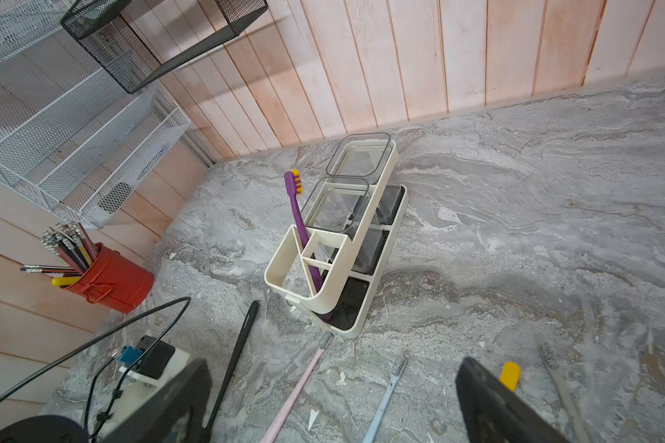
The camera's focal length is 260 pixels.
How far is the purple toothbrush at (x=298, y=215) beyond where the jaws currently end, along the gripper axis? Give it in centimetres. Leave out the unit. 20.3
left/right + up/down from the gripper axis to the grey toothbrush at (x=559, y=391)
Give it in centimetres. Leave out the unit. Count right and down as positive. (19.6, 13.3)
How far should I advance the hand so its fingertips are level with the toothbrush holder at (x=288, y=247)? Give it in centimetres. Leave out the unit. 20.3
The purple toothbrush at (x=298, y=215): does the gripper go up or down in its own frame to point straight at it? down
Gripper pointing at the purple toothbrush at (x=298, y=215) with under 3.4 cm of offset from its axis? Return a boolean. false
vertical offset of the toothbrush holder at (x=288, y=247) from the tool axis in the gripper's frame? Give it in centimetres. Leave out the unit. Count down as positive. 6.9
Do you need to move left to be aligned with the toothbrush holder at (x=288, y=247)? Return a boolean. true
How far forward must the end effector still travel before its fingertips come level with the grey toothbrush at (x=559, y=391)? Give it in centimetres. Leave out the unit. 8.1
